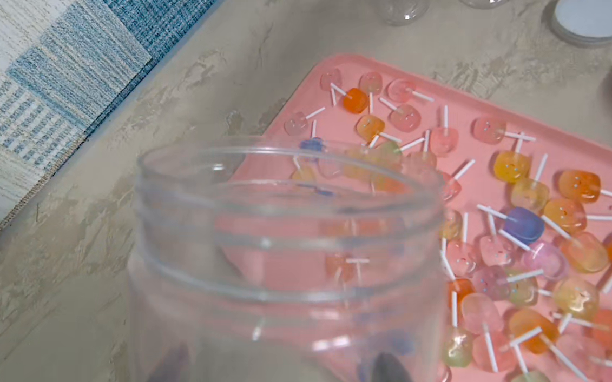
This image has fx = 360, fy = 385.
Input: Now determine: the surface at 577,242 or the surface at 147,87, which is farther from the camera?
Output: The surface at 147,87
Input: Guess how far the surface at 22,96 is from the lens. Report lengths in mm.
Output: 389 millimetres
Input: The surface at 132,141 is it farther from camera than the surface at 401,104?
Output: Yes
Input: Which is at less depth: the surface at 385,366 or the surface at 56,61?
Output: The surface at 385,366
Input: Please determine how far apart the surface at 22,96 and the surface at 577,242 are. Report lengths in mm.
Output: 534 millimetres
Input: Taking depth into account, what's the distance between the surface at 385,366 and the surface at 56,61 in mm?
Output: 482 millimetres
